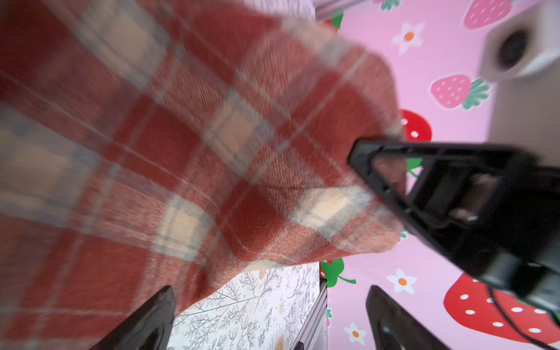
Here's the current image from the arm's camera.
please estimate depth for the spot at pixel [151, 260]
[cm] ~15.4 centimeters.
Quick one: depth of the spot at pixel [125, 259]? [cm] ~13.9 centimeters.
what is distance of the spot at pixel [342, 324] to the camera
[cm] ~60.2 centimeters.
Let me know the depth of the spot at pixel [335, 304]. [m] ~0.607 meters.
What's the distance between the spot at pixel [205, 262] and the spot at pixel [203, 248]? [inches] ~0.6 inches.
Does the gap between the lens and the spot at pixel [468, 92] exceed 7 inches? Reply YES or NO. YES.
